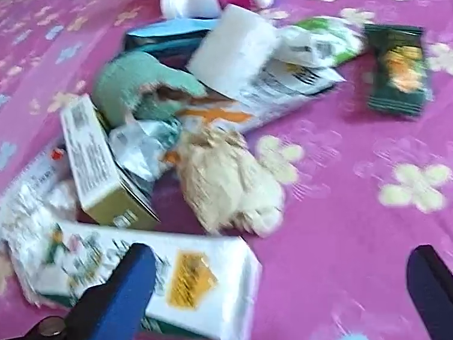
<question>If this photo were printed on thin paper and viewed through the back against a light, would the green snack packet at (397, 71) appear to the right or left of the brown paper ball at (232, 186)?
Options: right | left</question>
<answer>left</answer>
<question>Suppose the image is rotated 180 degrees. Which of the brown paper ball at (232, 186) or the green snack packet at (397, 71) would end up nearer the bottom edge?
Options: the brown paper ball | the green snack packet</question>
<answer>the green snack packet</answer>
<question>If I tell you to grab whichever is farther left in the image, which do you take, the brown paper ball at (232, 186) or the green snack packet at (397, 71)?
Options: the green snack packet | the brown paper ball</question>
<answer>the brown paper ball</answer>
